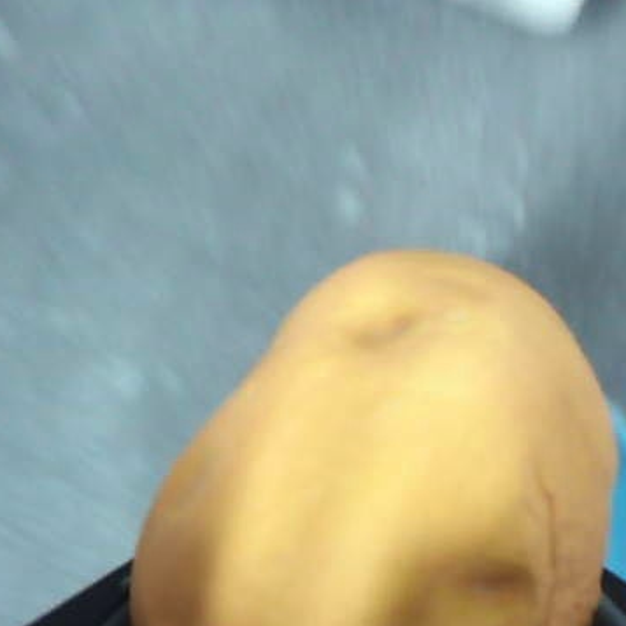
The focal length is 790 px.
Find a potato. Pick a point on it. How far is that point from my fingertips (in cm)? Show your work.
Where the fingertips would meet: pixel (358, 569), depth ~ 13.4 cm
Potato: pixel (374, 540), depth ~ 8.2 cm
Forward = object depth - fingertip depth = 8.2 - 13.4 = -5.2 cm
Right of the fingertips ~ 0.2 cm
Down from the fingertips ~ -1.3 cm
Straight-line distance = sqrt(forward**2 + right**2 + down**2) = sqrt((-5.2)**2 + 0.2**2 + (-1.3)**2) = 5.4 cm
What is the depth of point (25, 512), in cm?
24.7
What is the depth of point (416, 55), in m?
0.25
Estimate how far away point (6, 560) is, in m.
0.25
